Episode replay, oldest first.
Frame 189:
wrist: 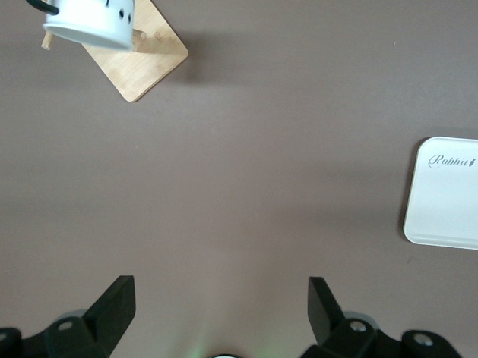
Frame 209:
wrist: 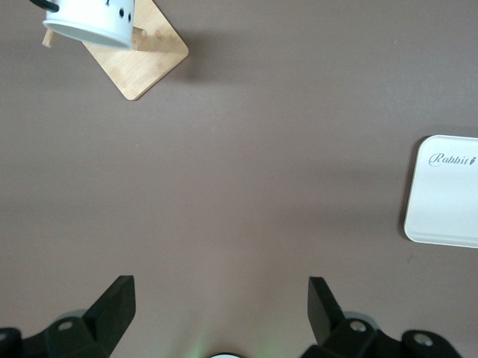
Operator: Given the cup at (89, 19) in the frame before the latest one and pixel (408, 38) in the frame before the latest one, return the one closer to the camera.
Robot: Of the cup at (89, 19) in the frame before the latest one and pixel (408, 38) in the frame before the latest one, the camera is closer to the cup at (89, 19) in the frame before the latest one.
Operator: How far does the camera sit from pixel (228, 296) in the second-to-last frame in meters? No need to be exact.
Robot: The camera sees pixel (228, 296) in the second-to-last frame at a depth of 0.66 metres.
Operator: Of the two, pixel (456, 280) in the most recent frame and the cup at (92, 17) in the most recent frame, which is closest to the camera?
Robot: Pixel (456, 280) in the most recent frame and the cup at (92, 17) in the most recent frame differ in depth, and the closer of them is the cup at (92, 17) in the most recent frame.
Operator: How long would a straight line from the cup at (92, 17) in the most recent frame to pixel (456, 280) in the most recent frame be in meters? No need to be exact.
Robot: The real-world distance between the cup at (92, 17) in the most recent frame and pixel (456, 280) in the most recent frame is approximately 0.79 metres.
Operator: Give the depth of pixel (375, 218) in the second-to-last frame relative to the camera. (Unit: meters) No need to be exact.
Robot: Pixel (375, 218) in the second-to-last frame appears at a camera distance of 0.61 metres.
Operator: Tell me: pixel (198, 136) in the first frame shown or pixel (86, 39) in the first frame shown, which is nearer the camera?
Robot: Of pixel (198, 136) in the first frame shown and pixel (86, 39) in the first frame shown, the one in front from the camera's view is pixel (86, 39) in the first frame shown.
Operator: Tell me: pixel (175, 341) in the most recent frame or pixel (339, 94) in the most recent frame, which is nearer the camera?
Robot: Between pixel (339, 94) in the most recent frame and pixel (175, 341) in the most recent frame, the nearer to the camera turns out to be pixel (339, 94) in the most recent frame.
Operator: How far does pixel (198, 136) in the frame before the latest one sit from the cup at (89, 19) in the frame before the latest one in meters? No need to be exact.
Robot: The Euclidean distance from the cup at (89, 19) in the frame before the latest one to pixel (198, 136) in the frame before the latest one measures 0.32 metres.
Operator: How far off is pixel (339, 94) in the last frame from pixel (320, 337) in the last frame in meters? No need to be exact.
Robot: Between pixel (320, 337) in the last frame and pixel (339, 94) in the last frame, the distance is 0.53 metres.
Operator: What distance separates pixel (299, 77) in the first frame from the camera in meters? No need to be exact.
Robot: The depth of pixel (299, 77) in the first frame is 0.57 metres.
